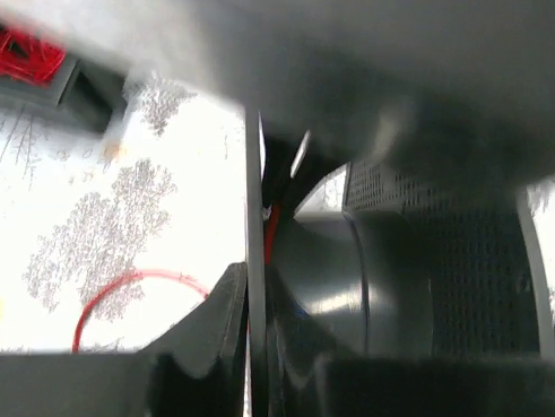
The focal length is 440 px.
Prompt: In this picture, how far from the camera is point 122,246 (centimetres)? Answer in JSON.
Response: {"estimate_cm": 30.3}

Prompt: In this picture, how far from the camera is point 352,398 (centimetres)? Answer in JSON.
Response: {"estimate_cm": 3.7}

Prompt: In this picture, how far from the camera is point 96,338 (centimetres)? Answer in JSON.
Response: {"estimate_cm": 29.0}

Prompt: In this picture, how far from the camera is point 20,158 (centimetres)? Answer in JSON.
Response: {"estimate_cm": 31.7}

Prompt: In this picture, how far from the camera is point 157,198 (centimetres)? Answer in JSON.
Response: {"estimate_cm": 31.1}

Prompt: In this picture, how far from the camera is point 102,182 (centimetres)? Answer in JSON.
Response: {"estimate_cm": 31.3}

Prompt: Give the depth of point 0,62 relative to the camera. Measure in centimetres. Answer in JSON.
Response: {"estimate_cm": 30.9}

